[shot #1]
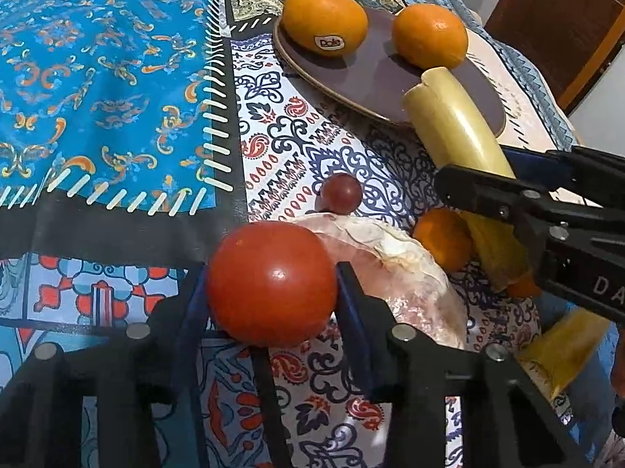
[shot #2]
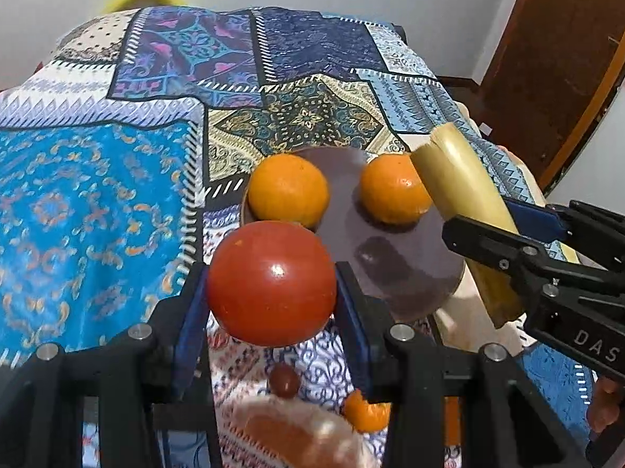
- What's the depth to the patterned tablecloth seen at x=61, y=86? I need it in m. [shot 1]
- Roughly 0.153 m.
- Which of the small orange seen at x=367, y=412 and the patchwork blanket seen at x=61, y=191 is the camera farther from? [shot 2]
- The patchwork blanket.
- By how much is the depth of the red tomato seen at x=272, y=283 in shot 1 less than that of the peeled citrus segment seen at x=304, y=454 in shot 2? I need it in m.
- 0.047 m.
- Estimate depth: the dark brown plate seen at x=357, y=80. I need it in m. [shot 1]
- Roughly 0.216 m.
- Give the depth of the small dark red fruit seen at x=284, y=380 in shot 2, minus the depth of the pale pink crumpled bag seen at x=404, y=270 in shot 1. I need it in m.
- 0.038 m.
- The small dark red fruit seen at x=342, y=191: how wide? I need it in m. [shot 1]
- Roughly 0.020 m.
